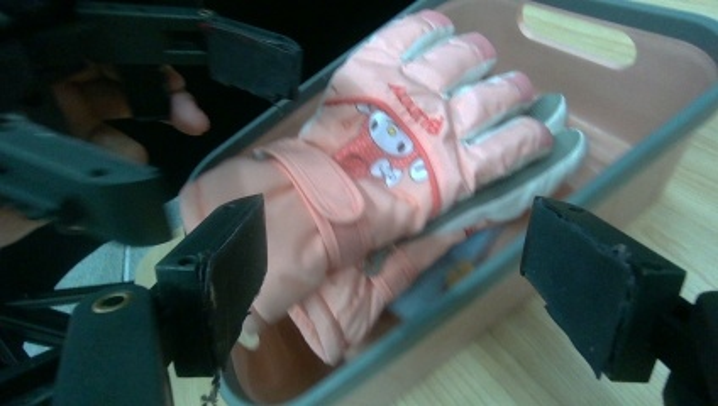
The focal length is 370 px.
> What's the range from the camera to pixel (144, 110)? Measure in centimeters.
16.3 centimeters
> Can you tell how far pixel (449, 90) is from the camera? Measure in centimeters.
19.0 centimeters
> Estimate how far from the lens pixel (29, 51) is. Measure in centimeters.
12.9 centimeters
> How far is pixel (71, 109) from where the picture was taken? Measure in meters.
0.147 meters
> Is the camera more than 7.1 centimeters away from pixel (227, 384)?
yes
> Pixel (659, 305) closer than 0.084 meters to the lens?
yes
